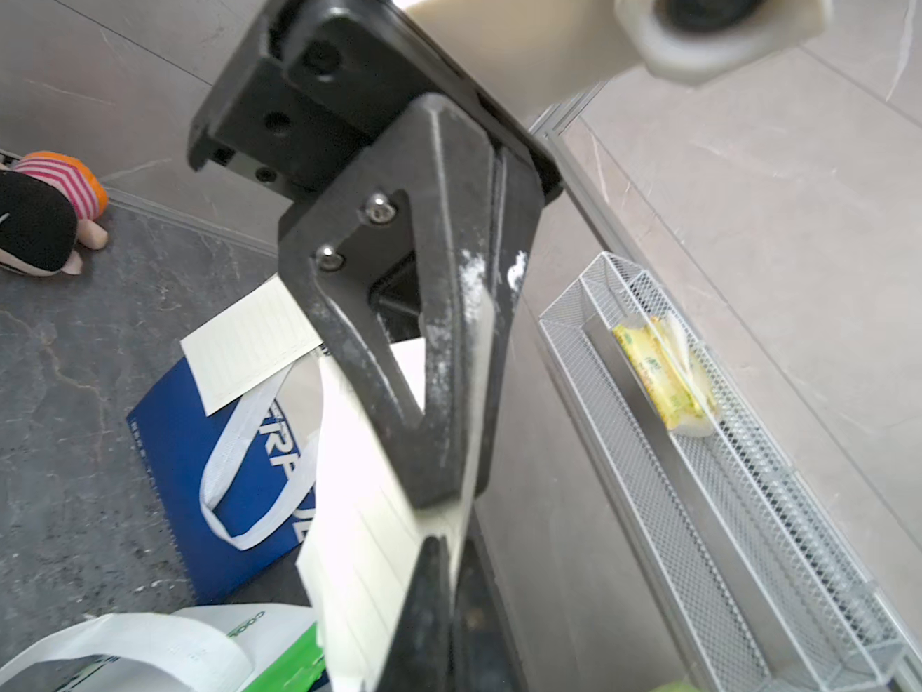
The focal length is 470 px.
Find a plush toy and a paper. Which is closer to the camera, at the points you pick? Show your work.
Plush toy: at (16, 214), depth ~ 46.2 cm
Paper: at (259, 334), depth ~ 40.8 cm
Comparison: 40.8 < 46.2
Closer: paper
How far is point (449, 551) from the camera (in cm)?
8.8
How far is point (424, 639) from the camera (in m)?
0.07
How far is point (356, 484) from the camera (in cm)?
10.2
